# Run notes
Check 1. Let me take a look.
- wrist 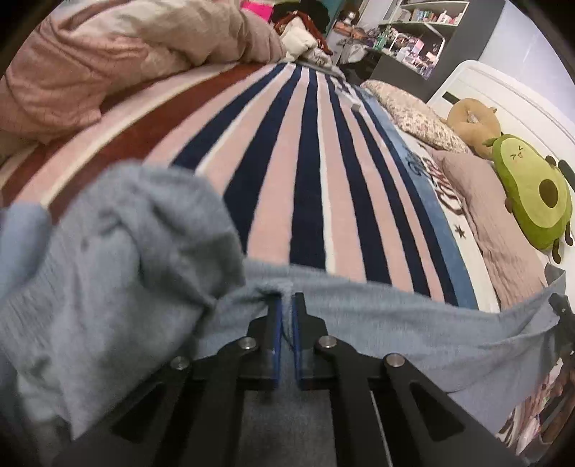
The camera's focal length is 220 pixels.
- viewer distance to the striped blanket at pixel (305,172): 10.2 in.
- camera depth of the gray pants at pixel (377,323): 6.2 in.
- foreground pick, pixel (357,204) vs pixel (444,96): Pixel (357,204).
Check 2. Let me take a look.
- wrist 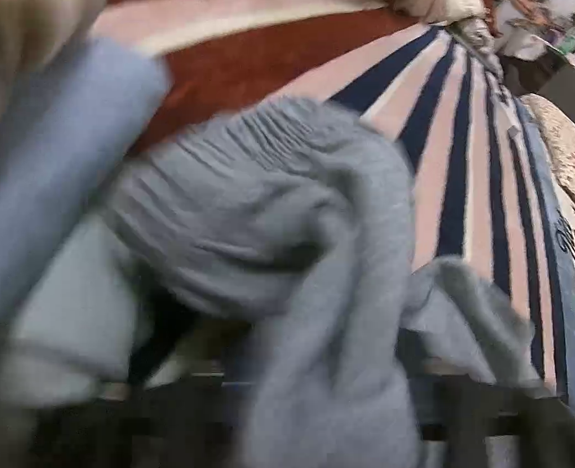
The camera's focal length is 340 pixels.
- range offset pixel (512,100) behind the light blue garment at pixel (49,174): 29.7 in.
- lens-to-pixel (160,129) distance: 6.8 in.
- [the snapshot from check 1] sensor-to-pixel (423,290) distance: 8.1 in.
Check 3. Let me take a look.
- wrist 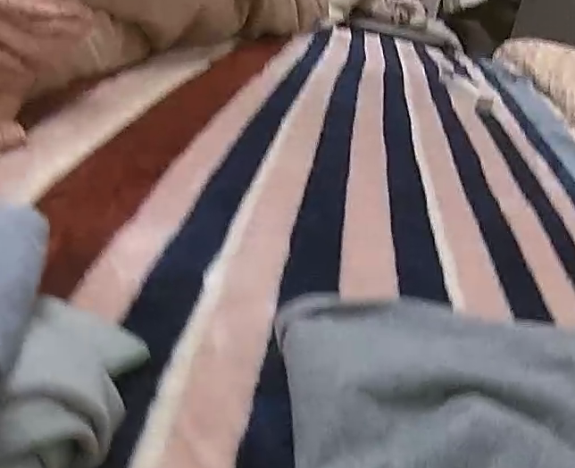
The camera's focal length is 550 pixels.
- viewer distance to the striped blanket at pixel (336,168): 18.6 in.
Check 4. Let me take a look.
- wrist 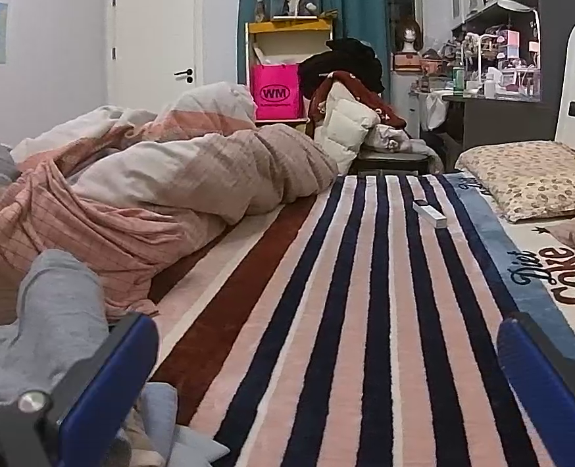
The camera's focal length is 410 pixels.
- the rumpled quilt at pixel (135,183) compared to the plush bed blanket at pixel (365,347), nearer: The plush bed blanket.
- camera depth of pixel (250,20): 107.1 in.
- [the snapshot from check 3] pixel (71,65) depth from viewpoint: 22.3 in.
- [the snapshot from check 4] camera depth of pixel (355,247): 32.3 in.
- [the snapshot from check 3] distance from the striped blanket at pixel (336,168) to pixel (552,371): 11.3 in.
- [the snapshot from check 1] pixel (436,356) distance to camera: 6.0 in.
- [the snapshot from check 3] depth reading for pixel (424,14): 73.6 in.
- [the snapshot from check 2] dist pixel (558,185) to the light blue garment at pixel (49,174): 33.6 in.
